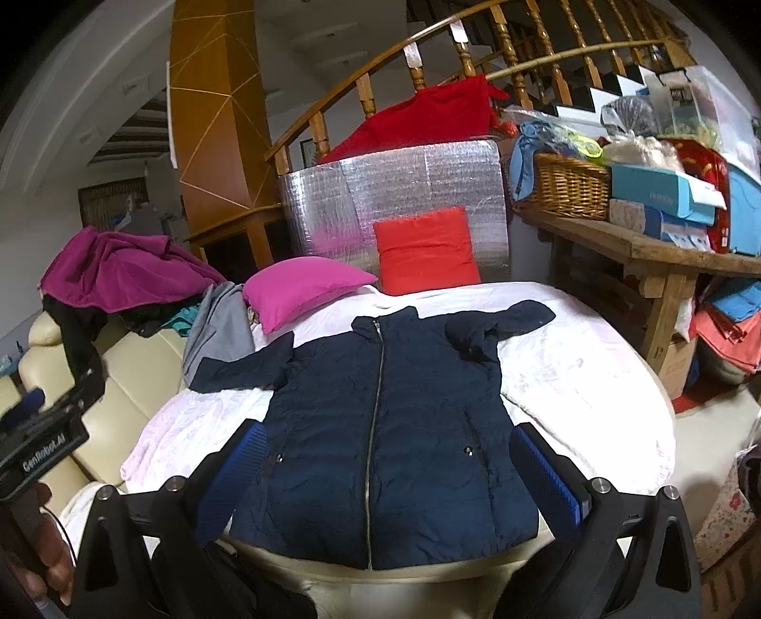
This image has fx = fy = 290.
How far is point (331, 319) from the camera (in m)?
0.92
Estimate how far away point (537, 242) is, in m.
1.18
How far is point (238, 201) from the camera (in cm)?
104.3
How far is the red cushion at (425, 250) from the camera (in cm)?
120.3
